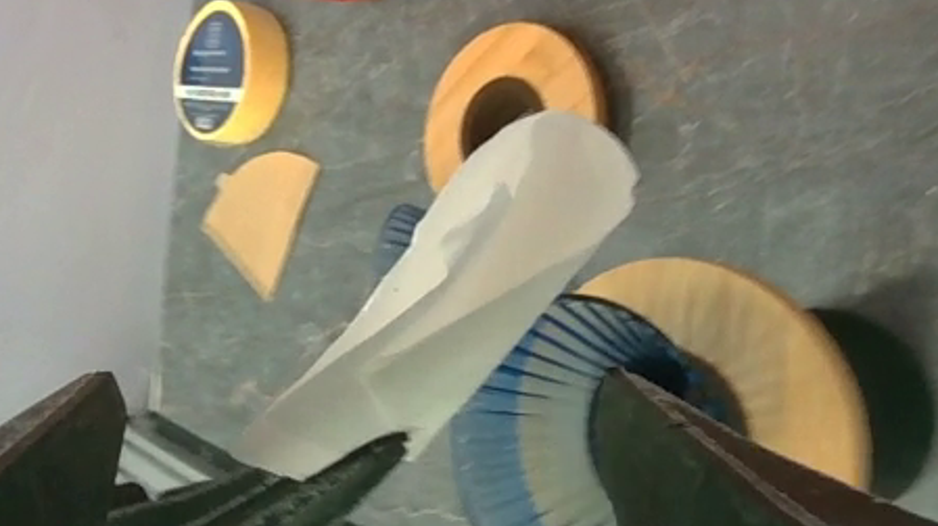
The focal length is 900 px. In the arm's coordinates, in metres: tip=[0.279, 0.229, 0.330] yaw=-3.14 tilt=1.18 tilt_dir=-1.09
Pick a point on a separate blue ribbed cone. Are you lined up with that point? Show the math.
Separate blue ribbed cone: pixel (519, 433)
Where the gripper would land if lowered straight down: (804, 373)
Gap right in the picture ≈ -0.087 m
Gap up in the picture ≈ -0.021 m
Picture right, in the arm's axes = (cos(yaw), sin(yaw)) = (cos(-3.14), sin(-3.14)) = (-1.000, -0.002)
Picture up, in the arm's axes = (-sin(yaw), cos(yaw)) = (0.002, -1.000)
Move = gap right × picture right + gap up × picture up = -0.087 × (-1.000, -0.002) + (-0.021) × (0.002, -1.000) = (0.087, 0.021) m
Goal = tip + move = (0.279, 0.229) + (0.087, 0.021) = (0.366, 0.250) m
Length of the move = √(0.087² + 0.021²) = 0.089 m
Lined up (within 0.02 m)? 0.089 ≥ 0.02, so no
